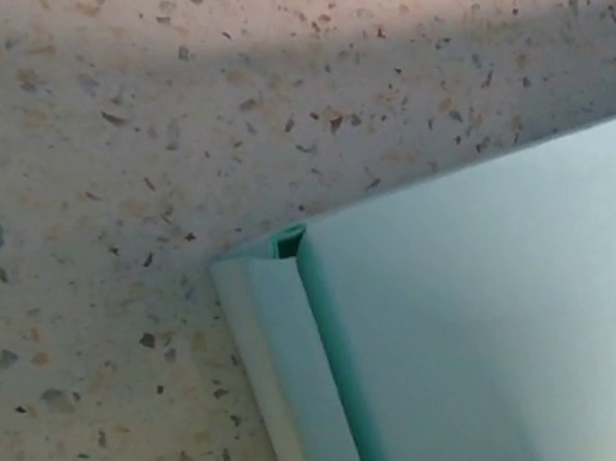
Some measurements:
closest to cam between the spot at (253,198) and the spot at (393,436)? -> spot at (393,436)
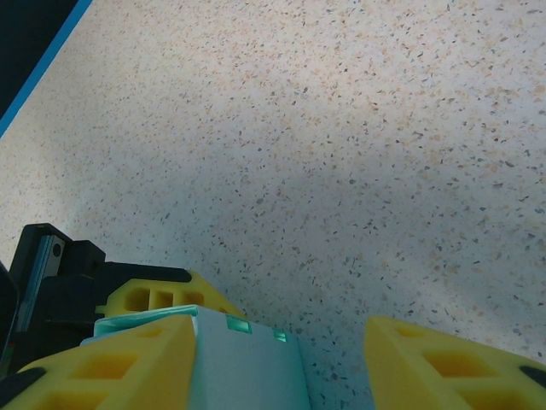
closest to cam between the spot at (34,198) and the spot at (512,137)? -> spot at (512,137)
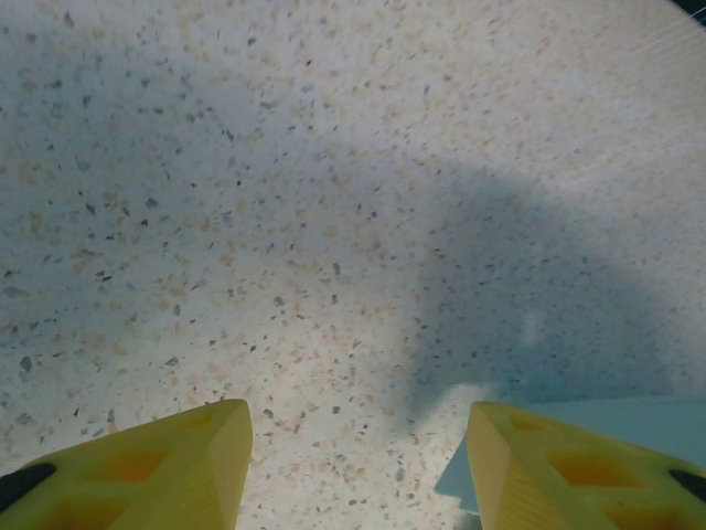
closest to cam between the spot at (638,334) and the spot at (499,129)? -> spot at (499,129)
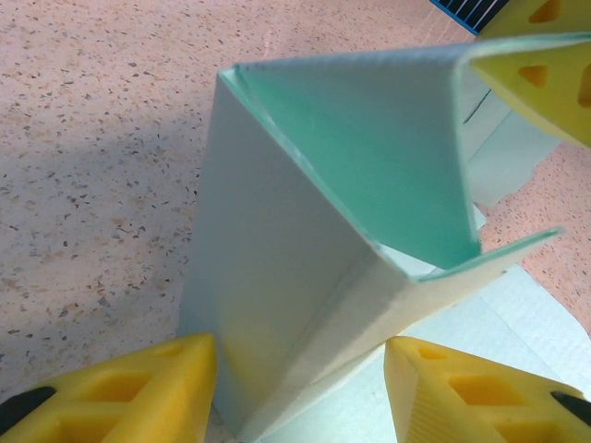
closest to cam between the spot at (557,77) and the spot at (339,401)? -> spot at (557,77)
